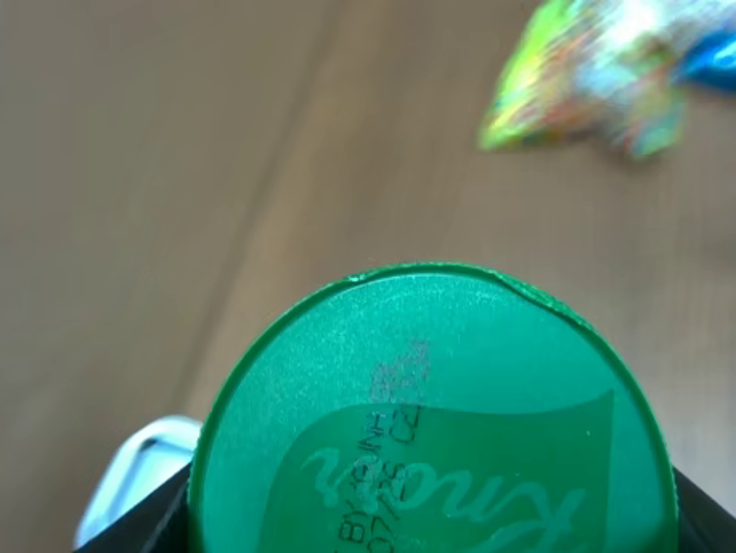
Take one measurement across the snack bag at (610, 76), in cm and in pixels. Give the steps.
True size ≈ 15.0 cm
Edge pixels: (504, 71), (669, 80)
Apparent size = √((669 - 504)² + (80 - 71)²) = 165 px
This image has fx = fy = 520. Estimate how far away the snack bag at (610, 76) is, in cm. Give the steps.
Distance from the camera = focal length × true size / apparent size = 520 × 15.0 / 165 = 47.3 cm
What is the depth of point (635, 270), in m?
0.407
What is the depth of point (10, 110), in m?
0.304
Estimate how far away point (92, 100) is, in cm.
35.2
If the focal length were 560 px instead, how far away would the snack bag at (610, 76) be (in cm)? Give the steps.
Distance from the camera = focal length × true size / apparent size = 560 × 15.0 / 165 = 50.9 cm
